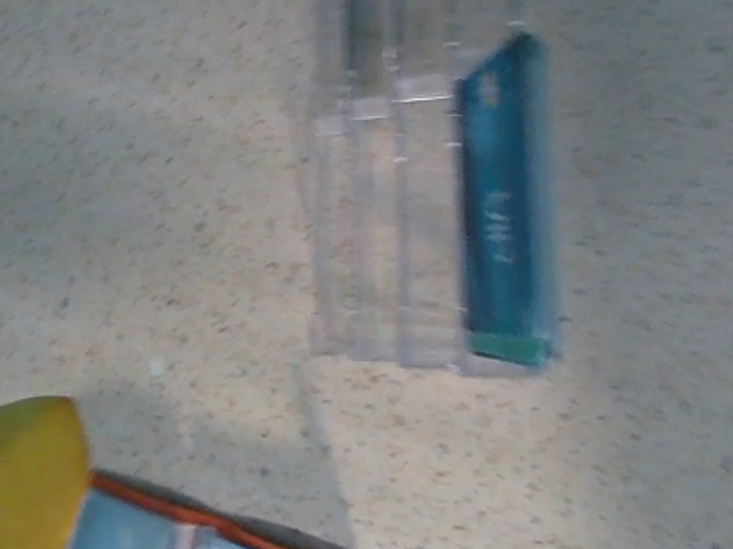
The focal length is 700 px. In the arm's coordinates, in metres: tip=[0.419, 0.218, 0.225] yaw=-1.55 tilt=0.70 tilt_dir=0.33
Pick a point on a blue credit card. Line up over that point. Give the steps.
Blue credit card: pixel (501, 97)
Where the gripper would land: (509, 371)
Error right in the picture ≈ 0.001 m
Error up in the picture ≈ 0.080 m
Picture right, in the arm's axes = (cos(yaw), sin(yaw)) = (cos(-1.55), sin(-1.55)) = (0.021, -1.000)
Picture up, in the arm's axes = (-sin(yaw), cos(yaw)) = (1.000, 0.021)
Move = error right * picture right + error up * picture up = 0.001 * (0.021, -1.000) + 0.080 * (1.000, 0.021) = (0.080, 0.001) m
Target = tip + move = (0.419, 0.218) + (0.080, 0.001) = (0.499, 0.219) m
Distance to move = sqrt(0.080^2 + 0.001^2) = 0.080 m
Lined up before moving (within 0.02 m)? 0.080 >= 0.02, so no
